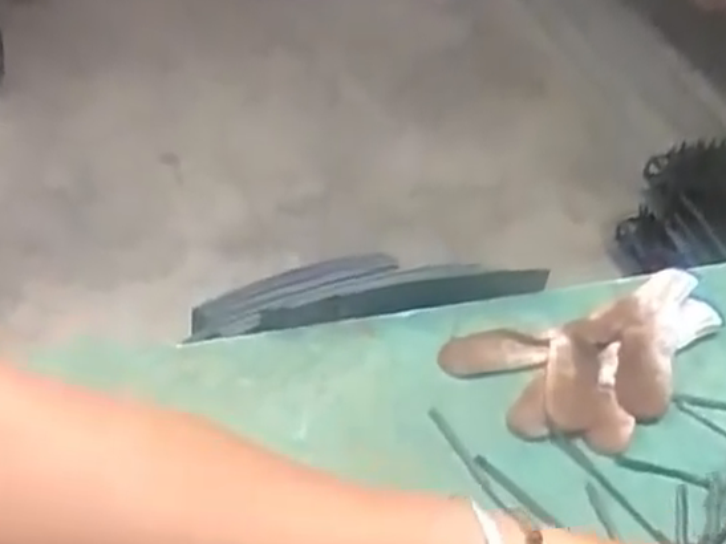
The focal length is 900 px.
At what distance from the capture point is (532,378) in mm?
555

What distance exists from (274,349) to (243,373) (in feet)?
0.09

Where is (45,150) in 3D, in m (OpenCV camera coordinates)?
(-0.623, -0.238, 1.761)

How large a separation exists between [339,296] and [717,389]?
24.5cm

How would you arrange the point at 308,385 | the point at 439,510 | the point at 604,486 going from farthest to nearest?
the point at 308,385
the point at 604,486
the point at 439,510

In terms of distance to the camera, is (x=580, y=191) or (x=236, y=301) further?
(x=580, y=191)

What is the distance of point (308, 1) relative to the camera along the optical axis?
2.56m

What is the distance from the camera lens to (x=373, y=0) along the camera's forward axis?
8.037 feet

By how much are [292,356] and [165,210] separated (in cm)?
118.7

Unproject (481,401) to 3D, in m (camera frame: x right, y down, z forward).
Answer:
(0.072, 0.079, 0.550)

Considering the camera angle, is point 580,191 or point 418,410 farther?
point 580,191

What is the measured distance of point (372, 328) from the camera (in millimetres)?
588

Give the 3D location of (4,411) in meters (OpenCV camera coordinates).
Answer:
(-0.105, 0.041, 0.263)

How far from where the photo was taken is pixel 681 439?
0.52 meters

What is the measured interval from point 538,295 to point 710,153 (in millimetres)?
942

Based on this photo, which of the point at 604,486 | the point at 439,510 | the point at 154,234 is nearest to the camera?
the point at 439,510

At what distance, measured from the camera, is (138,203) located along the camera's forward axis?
5.577ft

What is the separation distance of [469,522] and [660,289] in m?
0.31

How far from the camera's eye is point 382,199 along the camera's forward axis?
173.4cm

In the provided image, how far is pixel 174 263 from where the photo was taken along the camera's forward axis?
165.9cm

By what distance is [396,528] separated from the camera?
0.32m

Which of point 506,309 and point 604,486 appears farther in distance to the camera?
point 506,309

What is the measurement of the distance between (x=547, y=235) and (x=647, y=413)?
4.054 ft
